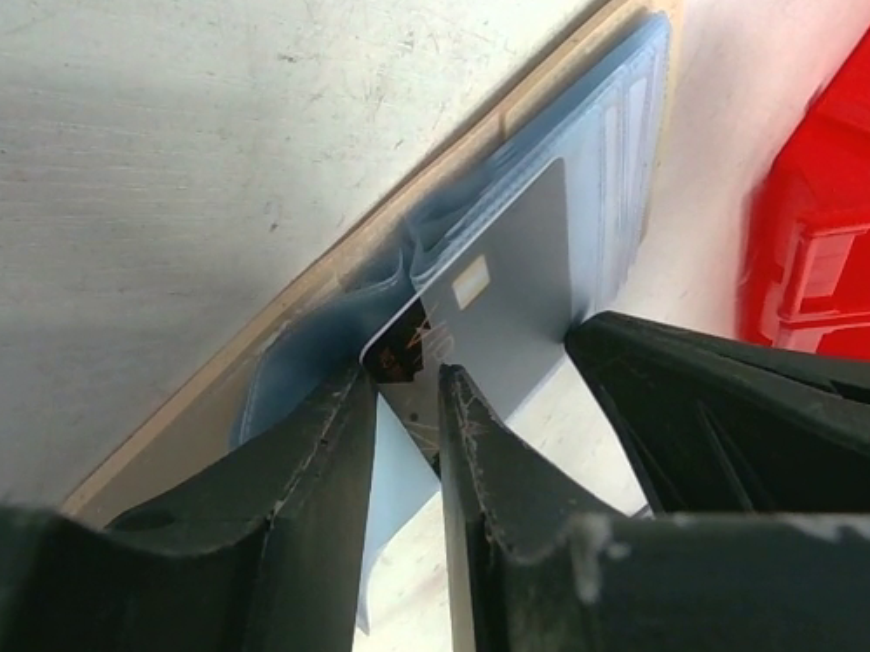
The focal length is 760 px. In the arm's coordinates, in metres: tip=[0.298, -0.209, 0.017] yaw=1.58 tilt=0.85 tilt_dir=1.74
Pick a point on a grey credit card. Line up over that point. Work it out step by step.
Grey credit card: at (485, 321)
Going straight down, the gripper lands at: (399, 375)
Gap right in the picture ≈ 0.026 m
Gap up in the picture ≈ -0.004 m
Picture right, in the arm's axes = (cos(yaw), sin(yaw)) = (cos(1.58), sin(1.58)) = (-0.009, 1.000)
Picture up, in the arm's axes = (-sin(yaw), cos(yaw)) = (-1.000, -0.009)
Move = gap right × picture right + gap up × picture up = 0.026 × (-0.009, 1.000) + (-0.004) × (-1.000, -0.009) = (0.004, 0.026) m
New position = tip + move = (0.298, -0.209) + (0.004, 0.026) = (0.302, -0.183) m
Length of the move = √(0.004² + 0.026²) = 0.026 m
Lined up before the move (within 0.02 m)? 0.026 ≥ 0.02, so no
